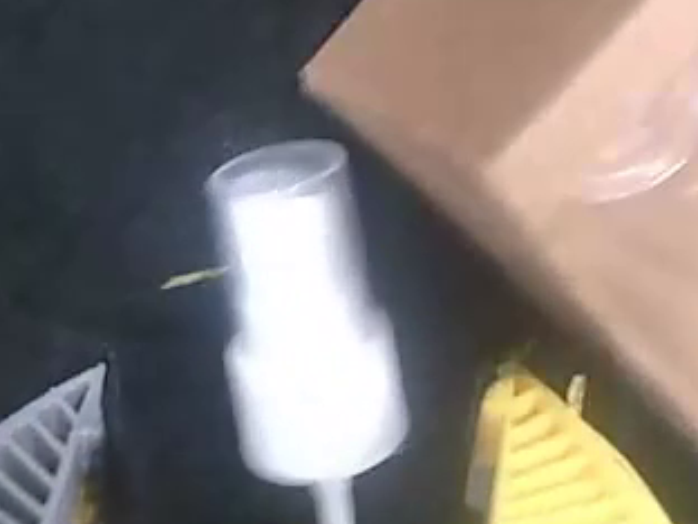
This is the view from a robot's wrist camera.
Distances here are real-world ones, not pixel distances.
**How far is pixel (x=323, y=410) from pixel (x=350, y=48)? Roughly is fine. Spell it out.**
Five centimetres.

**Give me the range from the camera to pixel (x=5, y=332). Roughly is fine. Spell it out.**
Fourteen centimetres.

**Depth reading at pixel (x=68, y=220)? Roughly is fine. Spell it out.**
Fourteen centimetres.

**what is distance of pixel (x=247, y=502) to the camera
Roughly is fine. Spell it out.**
Seventeen centimetres.

